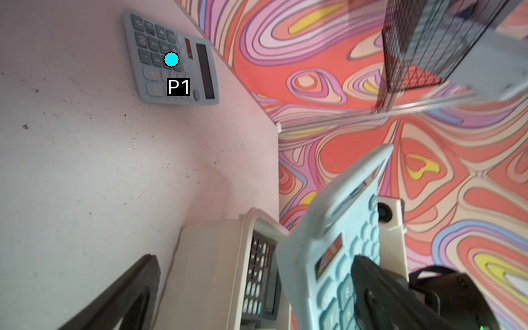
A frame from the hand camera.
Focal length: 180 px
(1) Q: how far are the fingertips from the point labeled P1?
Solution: 33.2cm.
